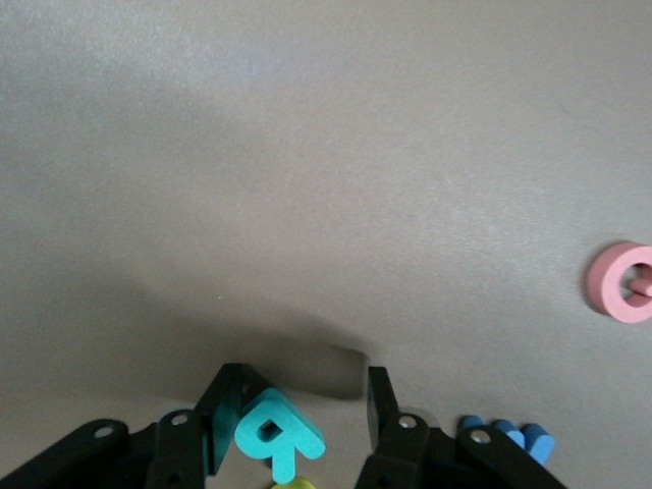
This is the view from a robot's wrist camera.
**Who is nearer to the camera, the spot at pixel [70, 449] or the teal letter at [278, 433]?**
The spot at pixel [70, 449]

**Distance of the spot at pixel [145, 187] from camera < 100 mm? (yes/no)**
No

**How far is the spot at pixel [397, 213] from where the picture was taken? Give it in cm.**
About 15.1 cm

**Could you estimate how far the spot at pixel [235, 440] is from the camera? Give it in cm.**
About 14.9 cm

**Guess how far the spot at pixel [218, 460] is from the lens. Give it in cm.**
About 12.7 cm

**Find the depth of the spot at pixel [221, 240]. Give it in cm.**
About 14.6 cm

